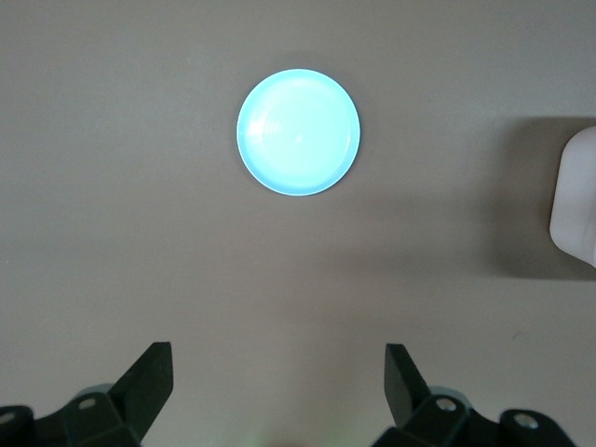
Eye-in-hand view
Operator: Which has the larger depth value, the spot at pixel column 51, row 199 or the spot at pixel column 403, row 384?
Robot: the spot at pixel column 51, row 199
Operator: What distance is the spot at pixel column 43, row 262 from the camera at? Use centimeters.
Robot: approx. 61.3 cm
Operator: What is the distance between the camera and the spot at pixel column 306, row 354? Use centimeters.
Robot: approx. 63.3 cm
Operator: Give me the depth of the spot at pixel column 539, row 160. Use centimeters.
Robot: approx. 55.8 cm
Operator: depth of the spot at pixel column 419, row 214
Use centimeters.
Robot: approx. 58.0 cm
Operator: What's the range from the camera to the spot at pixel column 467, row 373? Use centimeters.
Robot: approx. 63.2 cm
